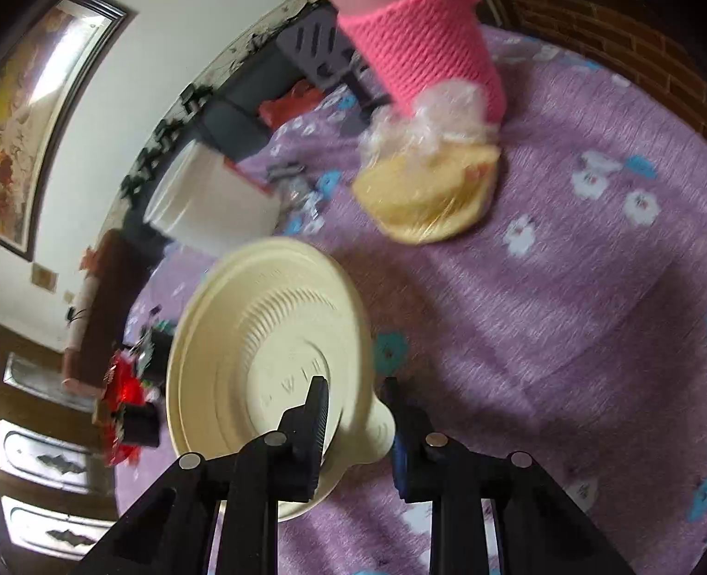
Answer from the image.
> From the camera, how far is the spot at pixel (406,522)? Tell me briefly.
Its depth is about 9.5 centimetres.
> Hey, which is nearer the camera, the spot at pixel (185,101) or the spot at pixel (306,266)? Tell me briefly.
The spot at pixel (306,266) is in front.
> Identify whichever of the spot at pixel (535,321) and the spot at pixel (498,464) lies farther from the camera. Tell me briefly.
The spot at pixel (535,321) sits farther back.
> Between the spot at pixel (502,292) and the spot at pixel (155,358), what's the distance? Tell me briefly.
It comes to 28.2 centimetres.
> how far is the spot at pixel (185,101) from the spot at pixel (498,464) in real life
Tell me briefly.
About 144.5 centimetres.
> Checking: how far is the spot at pixel (502,292) from my camera right now? Tell me briefly.
Somewhere near 11.9 centimetres.
